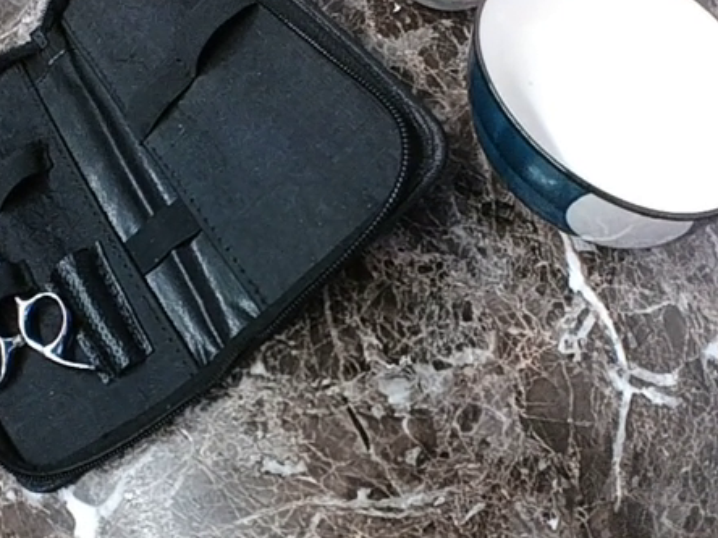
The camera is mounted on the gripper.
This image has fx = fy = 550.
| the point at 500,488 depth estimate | 19cm |
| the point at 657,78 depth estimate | 17cm |
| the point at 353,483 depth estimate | 19cm |
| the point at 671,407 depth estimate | 19cm |
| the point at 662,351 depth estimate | 20cm |
